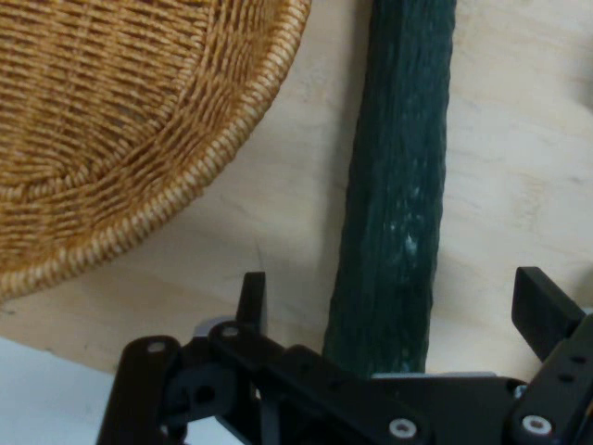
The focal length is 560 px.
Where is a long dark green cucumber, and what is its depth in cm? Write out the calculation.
Position in the image: (397, 185)
Edges: (349, 179), (442, 193)
Size in the image = √((442 - 349)² + (193 - 179)²) = 94 px
Physical size ≈ 3.8 cm
Distance = focal length · physical size / size in the image = 560 · 3.8 / 94 = 22.6 cm
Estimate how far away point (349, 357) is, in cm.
21.2
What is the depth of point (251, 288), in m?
0.167
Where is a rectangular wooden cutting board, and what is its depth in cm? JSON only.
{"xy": [519, 158], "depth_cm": 25.7}
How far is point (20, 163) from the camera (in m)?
0.244
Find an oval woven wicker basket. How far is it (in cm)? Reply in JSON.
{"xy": [121, 139], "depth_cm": 24.4}
